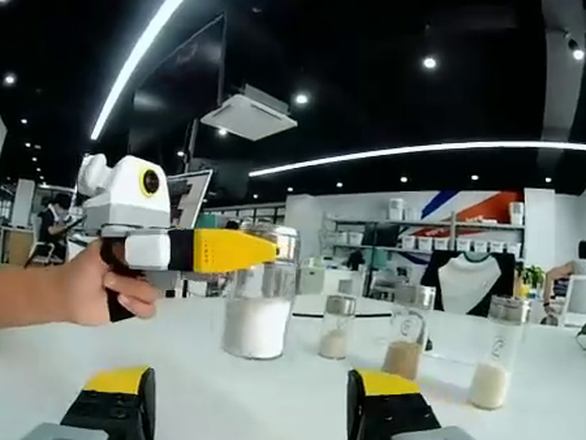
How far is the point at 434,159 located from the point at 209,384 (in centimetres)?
524.5

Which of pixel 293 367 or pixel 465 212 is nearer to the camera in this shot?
pixel 293 367

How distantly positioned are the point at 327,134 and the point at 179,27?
2.77 metres

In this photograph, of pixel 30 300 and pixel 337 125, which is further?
pixel 337 125

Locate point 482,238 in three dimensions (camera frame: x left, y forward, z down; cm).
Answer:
(-336.0, 398.3, 22.4)

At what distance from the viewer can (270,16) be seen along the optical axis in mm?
2065

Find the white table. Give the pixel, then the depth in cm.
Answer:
(268,417), 18.9 cm

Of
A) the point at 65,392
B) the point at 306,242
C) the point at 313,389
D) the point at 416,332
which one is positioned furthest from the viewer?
the point at 306,242

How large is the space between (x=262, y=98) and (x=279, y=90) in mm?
428

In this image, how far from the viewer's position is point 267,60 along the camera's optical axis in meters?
2.72

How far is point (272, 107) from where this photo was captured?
3097 mm

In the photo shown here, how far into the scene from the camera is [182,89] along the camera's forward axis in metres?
0.73

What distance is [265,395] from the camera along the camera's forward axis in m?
0.23

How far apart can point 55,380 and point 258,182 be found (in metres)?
5.96

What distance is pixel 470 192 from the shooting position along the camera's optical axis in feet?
14.84

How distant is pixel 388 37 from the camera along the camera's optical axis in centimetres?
212.6

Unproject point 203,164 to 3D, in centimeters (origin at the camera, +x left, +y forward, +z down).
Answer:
(66.8, 199.5, -43.4)

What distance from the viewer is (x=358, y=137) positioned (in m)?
4.26
